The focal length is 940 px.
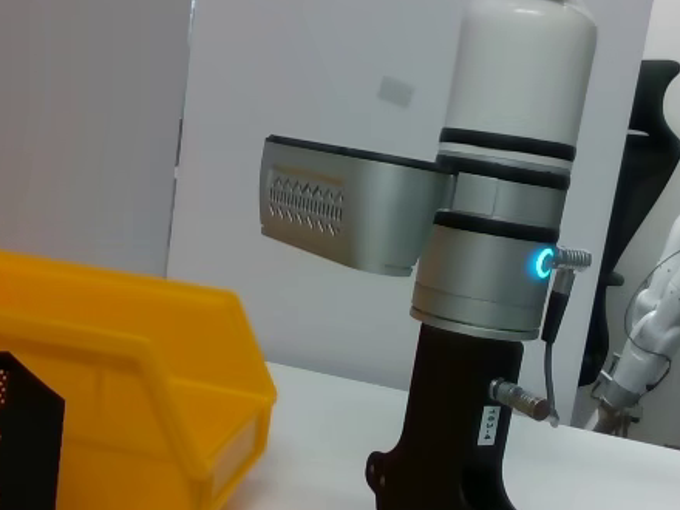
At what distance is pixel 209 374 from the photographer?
1.910 ft

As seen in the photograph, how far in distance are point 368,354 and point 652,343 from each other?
1.185 m

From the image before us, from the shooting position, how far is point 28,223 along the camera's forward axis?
681mm

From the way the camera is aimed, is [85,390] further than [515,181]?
Yes

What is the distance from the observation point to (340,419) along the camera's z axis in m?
0.741

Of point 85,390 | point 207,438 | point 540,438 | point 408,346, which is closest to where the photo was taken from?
point 85,390

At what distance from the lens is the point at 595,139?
0.826 metres

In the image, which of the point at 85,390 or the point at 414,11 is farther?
the point at 414,11

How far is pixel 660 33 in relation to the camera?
8.143 ft

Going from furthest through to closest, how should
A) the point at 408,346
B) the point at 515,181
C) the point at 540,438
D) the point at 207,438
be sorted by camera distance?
the point at 408,346, the point at 540,438, the point at 207,438, the point at 515,181

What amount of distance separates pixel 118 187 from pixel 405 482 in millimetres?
467

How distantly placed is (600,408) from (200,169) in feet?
4.636

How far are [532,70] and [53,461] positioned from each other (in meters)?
0.251

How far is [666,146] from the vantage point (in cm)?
216.5

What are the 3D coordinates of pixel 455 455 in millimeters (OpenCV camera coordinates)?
(49, 86, 401)

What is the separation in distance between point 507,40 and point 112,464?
0.902ft

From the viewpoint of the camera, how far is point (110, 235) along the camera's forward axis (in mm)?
802

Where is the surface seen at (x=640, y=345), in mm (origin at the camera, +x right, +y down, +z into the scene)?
(614, 185, 1929)

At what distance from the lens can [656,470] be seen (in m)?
0.719

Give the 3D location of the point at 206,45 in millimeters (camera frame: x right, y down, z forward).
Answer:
(-123, -193, 876)

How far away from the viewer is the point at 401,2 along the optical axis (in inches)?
33.05

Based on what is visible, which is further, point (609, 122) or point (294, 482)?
point (609, 122)

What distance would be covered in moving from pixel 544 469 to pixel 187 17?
504 millimetres
